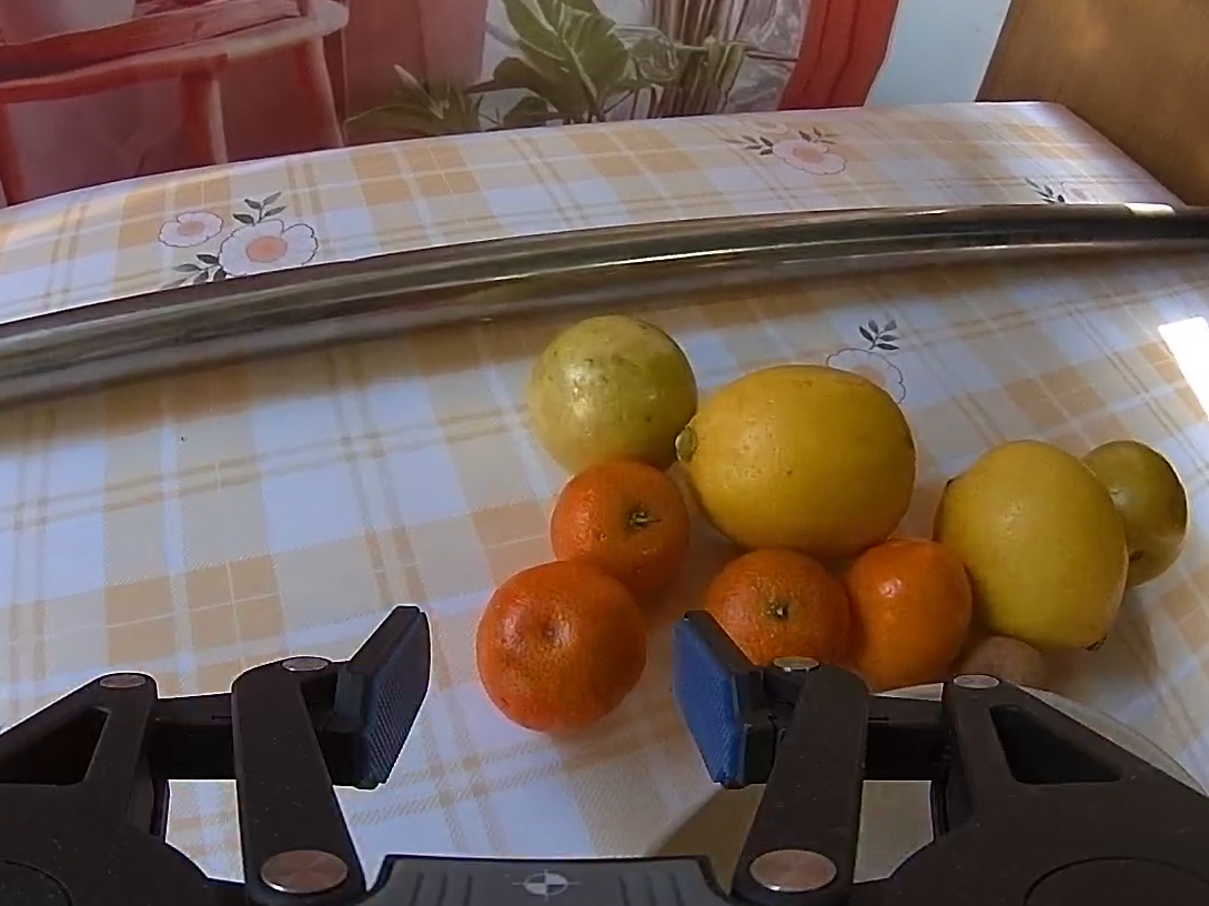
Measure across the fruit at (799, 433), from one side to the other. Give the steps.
Real span: about 4.7 cm
Opposite edges: (785, 548), (809, 364)
Span in pixels = sqrt((809 - 785)^2 + (548 - 364)^2) = 186 px
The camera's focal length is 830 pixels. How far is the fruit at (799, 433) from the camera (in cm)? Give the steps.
Depth = focal length * real span / span in pixels = 830 * 4.7 / 186 = 21.0 cm
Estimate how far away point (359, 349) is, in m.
0.27
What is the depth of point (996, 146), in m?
0.45
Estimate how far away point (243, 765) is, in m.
0.08
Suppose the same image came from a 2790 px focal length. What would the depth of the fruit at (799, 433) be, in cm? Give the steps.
Depth = focal length * real span / span in pixels = 2790 * 4.7 / 186 = 70.5 cm
